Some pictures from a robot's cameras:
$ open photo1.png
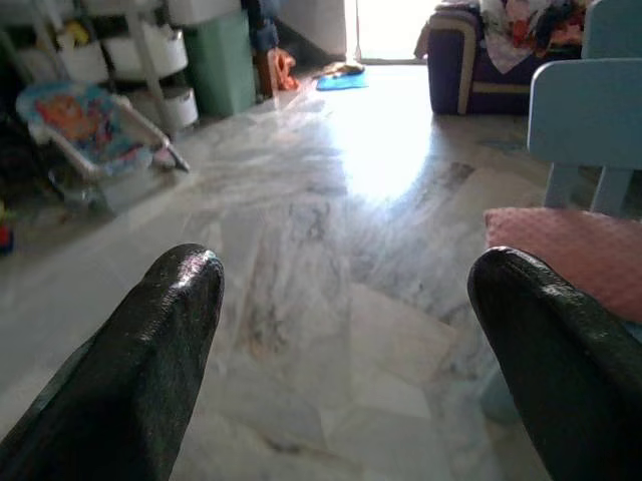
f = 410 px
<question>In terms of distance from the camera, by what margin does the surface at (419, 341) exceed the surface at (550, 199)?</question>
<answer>204 mm</answer>
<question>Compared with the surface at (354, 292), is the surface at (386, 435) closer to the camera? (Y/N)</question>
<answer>Y</answer>
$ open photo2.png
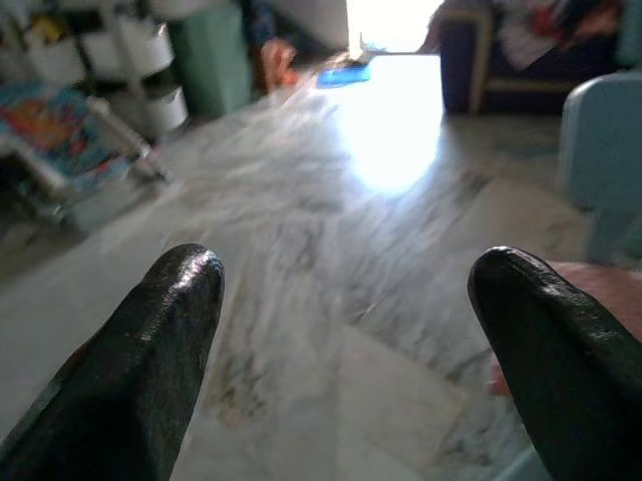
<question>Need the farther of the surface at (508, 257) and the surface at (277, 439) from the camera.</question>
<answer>The surface at (277, 439)</answer>
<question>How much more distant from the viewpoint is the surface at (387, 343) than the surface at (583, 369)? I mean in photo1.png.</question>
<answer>996 mm</answer>
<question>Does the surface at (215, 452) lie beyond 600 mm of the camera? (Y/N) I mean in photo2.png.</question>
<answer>Y</answer>
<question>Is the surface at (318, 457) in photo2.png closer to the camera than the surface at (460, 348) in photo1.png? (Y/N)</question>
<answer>Y</answer>
